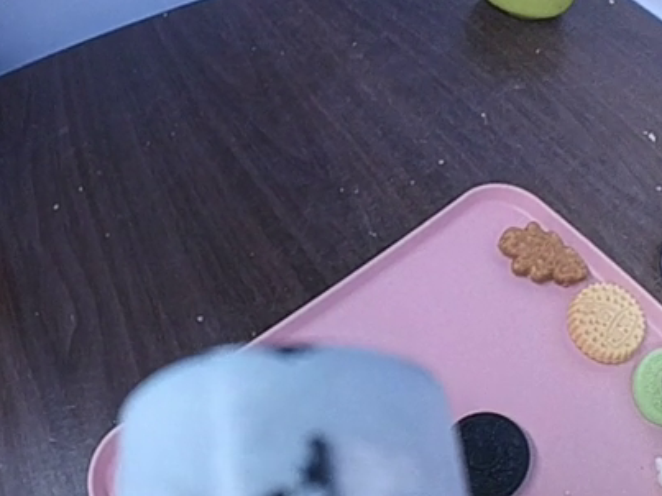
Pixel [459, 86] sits 0.419 m from the camera.
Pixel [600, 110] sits 0.403 m from the camera.
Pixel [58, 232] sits 0.341 m from the camera.
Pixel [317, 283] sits 0.320 m from the camera.
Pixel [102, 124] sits 0.402 m from the camera.
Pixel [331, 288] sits 0.319 m from the camera.
